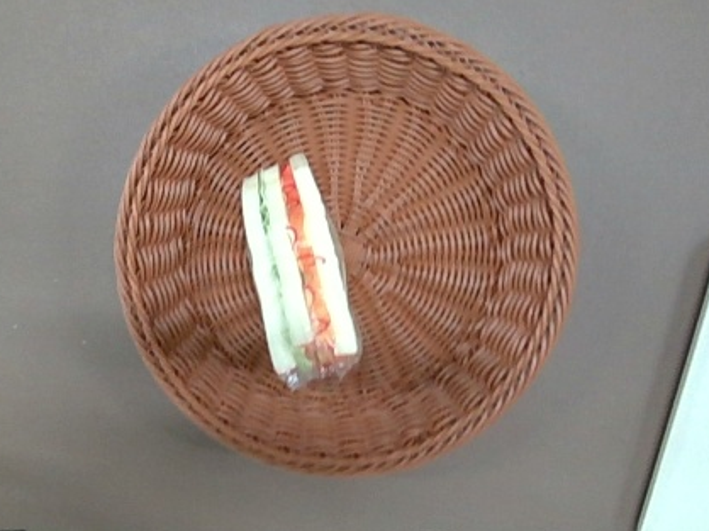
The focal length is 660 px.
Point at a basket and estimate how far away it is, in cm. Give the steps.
Pixel: (475, 202)
Edge pixels: (213, 435), (479, 56)
Apparent span = √((479 − 213)² + (435 − 56)²) = 463 px
Actual span ≈ 29.1 cm
Distance = focal length × actual span / apparent span = 660 × 29.1 / 463 = 41.5 cm
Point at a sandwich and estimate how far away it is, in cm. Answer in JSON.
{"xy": [301, 272], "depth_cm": 37.6}
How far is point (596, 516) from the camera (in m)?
0.50
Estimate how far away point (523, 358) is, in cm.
42.2
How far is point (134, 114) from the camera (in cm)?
46.1
